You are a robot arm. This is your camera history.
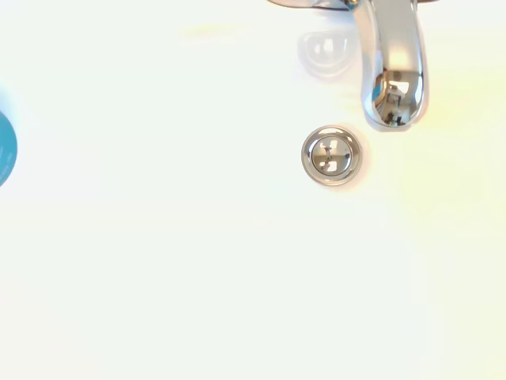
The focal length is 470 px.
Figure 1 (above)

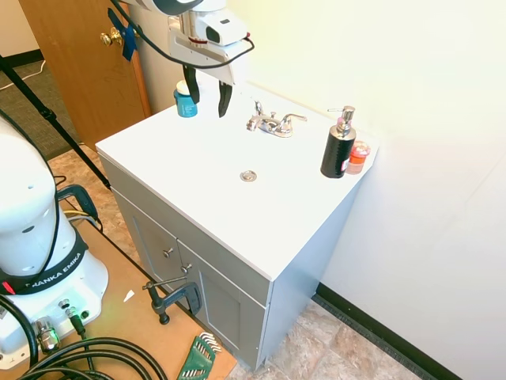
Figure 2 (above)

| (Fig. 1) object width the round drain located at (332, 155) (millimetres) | 57 |
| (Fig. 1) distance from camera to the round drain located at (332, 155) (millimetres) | 452 |
